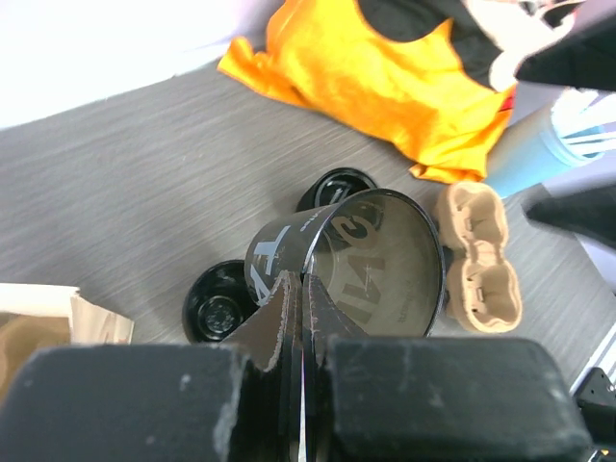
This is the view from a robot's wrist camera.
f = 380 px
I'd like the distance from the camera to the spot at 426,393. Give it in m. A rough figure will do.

0.03 m

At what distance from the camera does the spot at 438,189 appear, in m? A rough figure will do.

0.61 m

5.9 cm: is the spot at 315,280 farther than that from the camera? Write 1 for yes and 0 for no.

1

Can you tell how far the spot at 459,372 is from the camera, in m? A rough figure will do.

0.03 m

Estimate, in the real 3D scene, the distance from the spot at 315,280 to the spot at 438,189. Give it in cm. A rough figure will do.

53 cm

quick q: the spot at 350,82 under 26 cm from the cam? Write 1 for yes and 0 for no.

0

